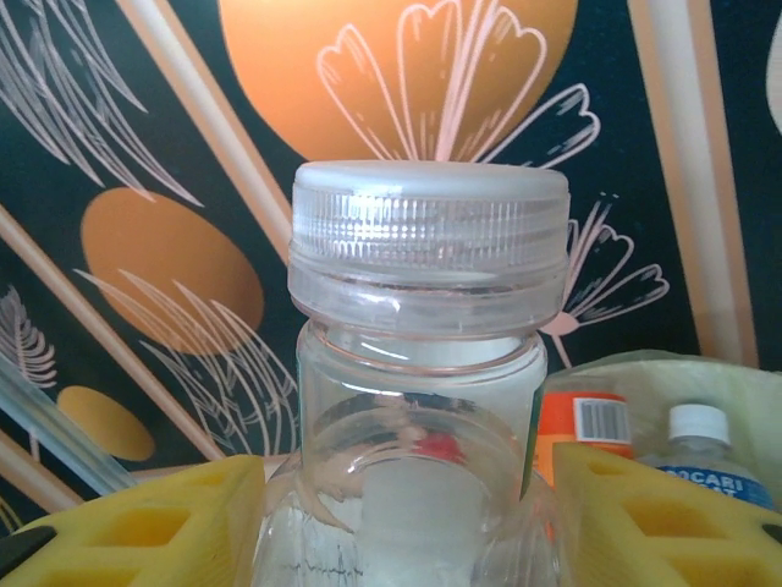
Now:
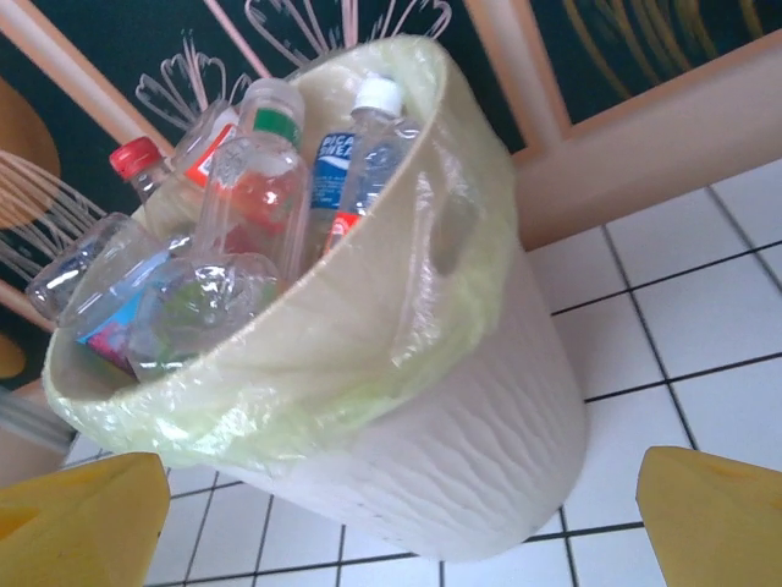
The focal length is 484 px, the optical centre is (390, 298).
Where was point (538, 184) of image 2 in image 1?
hidden
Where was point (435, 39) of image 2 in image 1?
[646, 304]
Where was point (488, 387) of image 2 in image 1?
out of view
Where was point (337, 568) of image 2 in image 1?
out of view
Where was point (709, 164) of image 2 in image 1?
out of view
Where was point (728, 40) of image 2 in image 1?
out of view
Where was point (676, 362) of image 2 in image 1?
out of view
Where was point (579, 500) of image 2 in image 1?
out of view
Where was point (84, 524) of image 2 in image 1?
on the gripper
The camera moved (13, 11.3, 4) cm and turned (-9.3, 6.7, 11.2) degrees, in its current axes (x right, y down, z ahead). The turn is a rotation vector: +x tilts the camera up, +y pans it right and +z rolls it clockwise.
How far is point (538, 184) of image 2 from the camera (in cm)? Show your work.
In image 1: hidden, so can't triangulate
Estimated depth: about 49.9 cm
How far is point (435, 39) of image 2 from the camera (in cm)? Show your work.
In image 1: (646, 304)
Lens distortion: small
Without the rotation = (646, 304) rotated by (9.3, -6.7, -11.2) degrees = (571, 184)
Disparity in y = 184 - 39 = 145 px
Pixels from centre = 184 - 298 = -114 px
Depth = (focal length * move down - pixels from centre * move ahead) / disparity = (484 * 11.3 - (-114) * 4) / 145 = (5469.2 - (-456)) / 145 = 5925.2 / 145 = 40.9 cm
